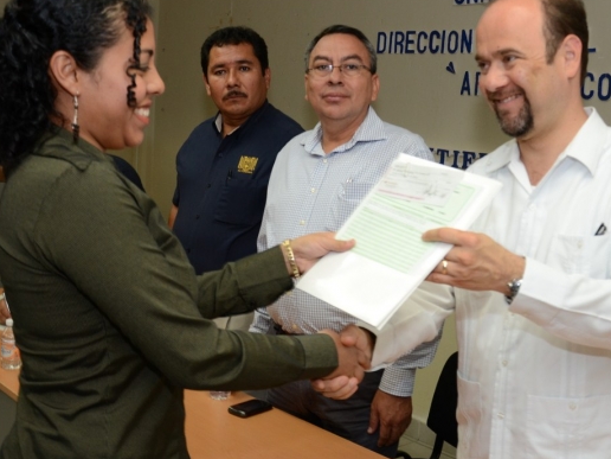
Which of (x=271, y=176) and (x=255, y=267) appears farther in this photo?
(x=271, y=176)

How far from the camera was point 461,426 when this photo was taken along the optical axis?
172 cm

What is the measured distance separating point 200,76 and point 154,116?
82cm

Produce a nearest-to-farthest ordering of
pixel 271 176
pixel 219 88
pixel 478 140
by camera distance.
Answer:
pixel 271 176
pixel 219 88
pixel 478 140

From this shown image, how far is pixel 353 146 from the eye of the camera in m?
2.62

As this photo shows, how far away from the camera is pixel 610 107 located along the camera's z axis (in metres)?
3.45

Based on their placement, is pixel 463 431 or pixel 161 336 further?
pixel 463 431

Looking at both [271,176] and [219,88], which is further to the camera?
[219,88]

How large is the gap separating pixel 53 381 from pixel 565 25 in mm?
1212

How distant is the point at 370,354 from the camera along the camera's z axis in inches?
68.9

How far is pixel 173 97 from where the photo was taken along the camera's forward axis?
6.58m

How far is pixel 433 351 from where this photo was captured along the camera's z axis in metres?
2.39

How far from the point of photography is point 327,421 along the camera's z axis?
2.45 meters

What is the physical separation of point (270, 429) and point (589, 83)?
2298 mm

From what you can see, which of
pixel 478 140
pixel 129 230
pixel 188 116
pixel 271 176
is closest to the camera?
pixel 129 230

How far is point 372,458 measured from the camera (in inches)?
78.0

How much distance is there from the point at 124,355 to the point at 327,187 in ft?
4.61

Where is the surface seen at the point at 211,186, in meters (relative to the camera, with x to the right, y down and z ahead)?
(-0.38, -0.17, 3.21)

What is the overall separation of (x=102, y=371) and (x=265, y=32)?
15.0ft

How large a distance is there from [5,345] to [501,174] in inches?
70.4

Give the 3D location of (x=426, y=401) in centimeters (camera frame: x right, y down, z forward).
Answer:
(69, 98, 444)

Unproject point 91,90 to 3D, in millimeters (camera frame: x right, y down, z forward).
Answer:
(-333, -217, 1263)

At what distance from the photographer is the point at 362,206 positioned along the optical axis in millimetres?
1593
